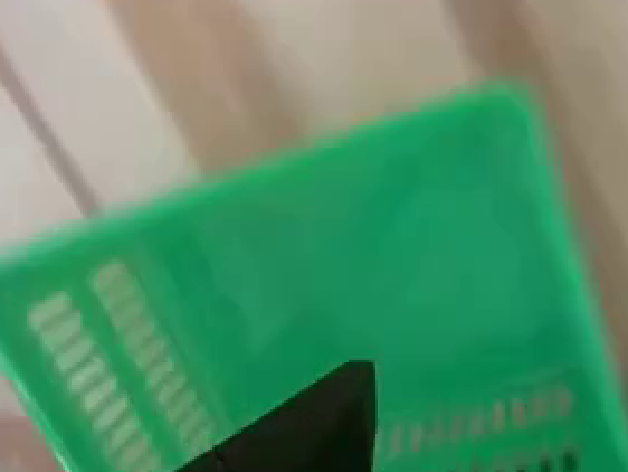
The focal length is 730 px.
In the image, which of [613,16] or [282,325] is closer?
[613,16]

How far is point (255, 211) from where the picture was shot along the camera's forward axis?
0.806 feet

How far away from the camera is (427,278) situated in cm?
23.8

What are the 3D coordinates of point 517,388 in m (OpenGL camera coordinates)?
(0.070, -0.053, -0.241)

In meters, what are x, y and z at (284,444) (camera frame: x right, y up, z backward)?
(-0.003, -0.022, -0.077)

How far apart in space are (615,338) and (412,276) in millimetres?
72

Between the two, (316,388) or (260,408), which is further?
(260,408)

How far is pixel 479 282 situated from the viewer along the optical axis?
9.18 inches

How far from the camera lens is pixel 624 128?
205mm

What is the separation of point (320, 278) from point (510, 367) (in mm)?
72

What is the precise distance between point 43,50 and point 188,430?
0.459 ft

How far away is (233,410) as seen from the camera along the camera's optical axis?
0.277 m

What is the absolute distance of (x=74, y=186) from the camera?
0.261 metres

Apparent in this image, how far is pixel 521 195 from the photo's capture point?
0.219 m

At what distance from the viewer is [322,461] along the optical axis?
77mm

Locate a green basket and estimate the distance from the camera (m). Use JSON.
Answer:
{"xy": [327, 280], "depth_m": 0.248}

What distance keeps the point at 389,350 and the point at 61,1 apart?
14.9 cm

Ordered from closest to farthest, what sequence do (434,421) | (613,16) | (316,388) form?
(316,388)
(613,16)
(434,421)
